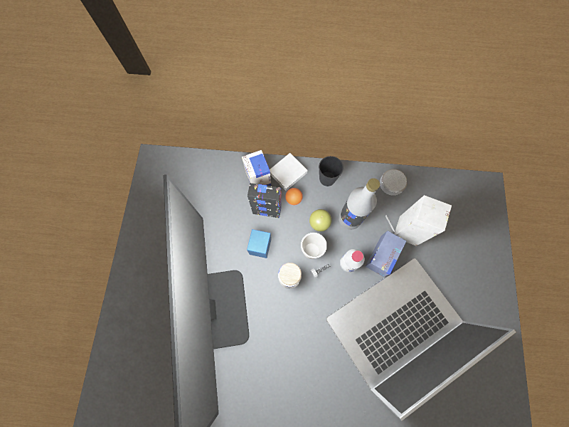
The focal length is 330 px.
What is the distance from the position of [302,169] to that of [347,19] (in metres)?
1.727

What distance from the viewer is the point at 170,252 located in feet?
2.023

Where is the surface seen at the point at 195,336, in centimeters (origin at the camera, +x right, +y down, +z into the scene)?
(-18.7, 25.9, 70.4)

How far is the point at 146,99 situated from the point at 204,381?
75.12 inches

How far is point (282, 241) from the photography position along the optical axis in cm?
107.8

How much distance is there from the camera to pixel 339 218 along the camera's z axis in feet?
3.569

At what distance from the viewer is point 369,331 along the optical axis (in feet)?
3.233

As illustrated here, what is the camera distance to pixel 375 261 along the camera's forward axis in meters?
0.987

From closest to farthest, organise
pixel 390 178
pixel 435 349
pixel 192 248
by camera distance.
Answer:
pixel 192 248
pixel 435 349
pixel 390 178

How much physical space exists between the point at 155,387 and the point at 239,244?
47.1 centimetres

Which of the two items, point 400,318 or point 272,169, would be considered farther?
point 272,169

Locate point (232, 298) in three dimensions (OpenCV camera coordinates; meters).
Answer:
(-0.159, 0.259, 1.015)

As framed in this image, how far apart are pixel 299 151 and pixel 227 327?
127.1 centimetres

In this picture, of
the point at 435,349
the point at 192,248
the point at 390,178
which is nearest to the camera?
the point at 192,248

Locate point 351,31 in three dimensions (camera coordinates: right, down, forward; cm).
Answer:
(45.5, -124.4, 228.5)

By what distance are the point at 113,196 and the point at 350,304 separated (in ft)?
5.076

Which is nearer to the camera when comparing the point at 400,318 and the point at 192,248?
the point at 192,248

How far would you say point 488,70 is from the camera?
219.2 cm

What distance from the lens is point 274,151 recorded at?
6.610 feet

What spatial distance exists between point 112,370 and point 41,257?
47.64 inches

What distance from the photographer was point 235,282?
103.0 centimetres

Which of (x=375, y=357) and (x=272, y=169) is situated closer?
(x=375, y=357)

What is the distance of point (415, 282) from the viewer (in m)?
1.029
